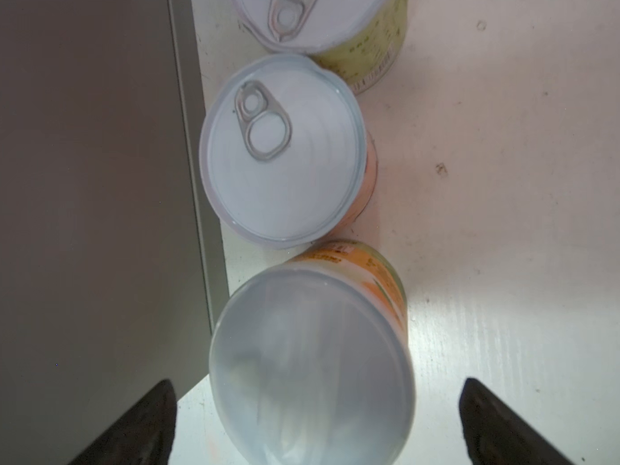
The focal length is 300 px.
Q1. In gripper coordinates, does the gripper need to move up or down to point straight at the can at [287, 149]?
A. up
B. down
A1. A

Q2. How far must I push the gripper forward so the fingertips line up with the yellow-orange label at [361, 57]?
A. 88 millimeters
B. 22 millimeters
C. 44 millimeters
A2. A

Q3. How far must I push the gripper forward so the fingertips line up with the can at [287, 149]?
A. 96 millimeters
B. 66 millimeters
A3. B

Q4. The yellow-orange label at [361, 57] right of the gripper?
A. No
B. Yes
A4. B

